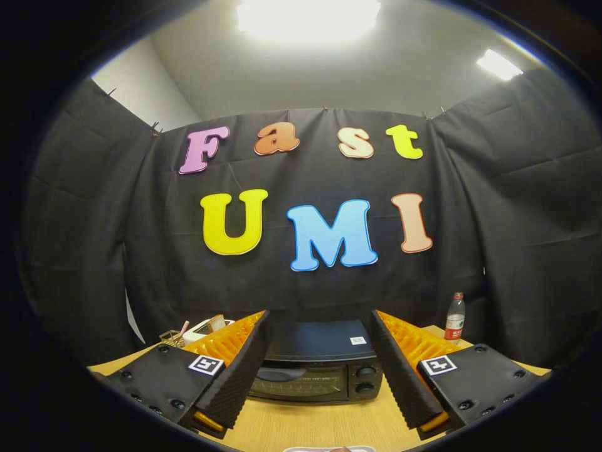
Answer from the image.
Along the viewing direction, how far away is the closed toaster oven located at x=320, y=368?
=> 274 mm from the camera.
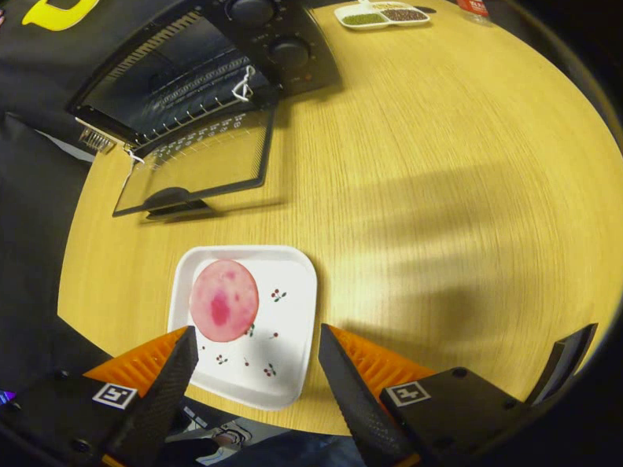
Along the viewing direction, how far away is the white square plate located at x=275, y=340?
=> 189 mm from the camera.
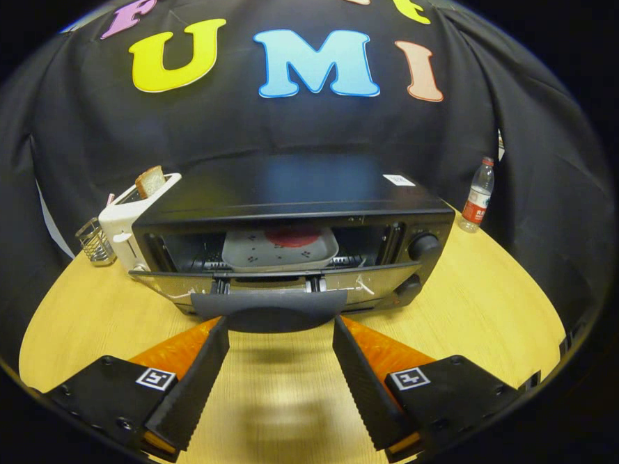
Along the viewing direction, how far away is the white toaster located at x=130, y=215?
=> 247 mm from the camera.
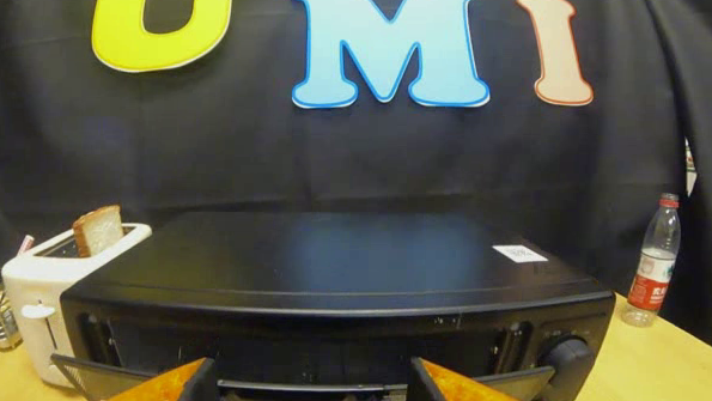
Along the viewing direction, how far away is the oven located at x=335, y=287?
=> 208 mm from the camera.
